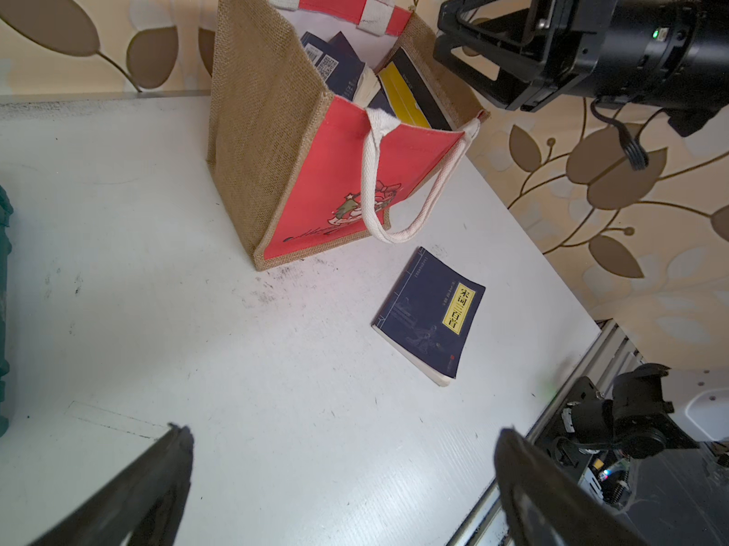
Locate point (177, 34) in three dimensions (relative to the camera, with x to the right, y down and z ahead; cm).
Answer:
(-28.7, -34.3, 44.7)

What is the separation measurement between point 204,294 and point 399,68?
390mm

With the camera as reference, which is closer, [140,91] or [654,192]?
[140,91]

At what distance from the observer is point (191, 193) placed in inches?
16.36

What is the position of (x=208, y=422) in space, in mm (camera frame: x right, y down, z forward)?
(-163, 146, 308)

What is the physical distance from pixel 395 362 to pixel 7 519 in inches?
15.38

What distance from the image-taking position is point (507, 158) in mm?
768

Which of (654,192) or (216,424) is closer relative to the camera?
(216,424)

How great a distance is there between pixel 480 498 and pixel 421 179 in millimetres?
387

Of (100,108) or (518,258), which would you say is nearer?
(100,108)

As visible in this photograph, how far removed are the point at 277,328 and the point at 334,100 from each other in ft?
0.840

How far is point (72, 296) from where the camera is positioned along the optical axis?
1.001ft

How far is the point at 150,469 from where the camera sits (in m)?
0.071

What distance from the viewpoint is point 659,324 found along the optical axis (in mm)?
652

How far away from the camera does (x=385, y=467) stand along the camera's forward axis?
0.361 m

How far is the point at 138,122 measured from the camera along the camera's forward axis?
0.432m

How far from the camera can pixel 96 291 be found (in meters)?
0.316
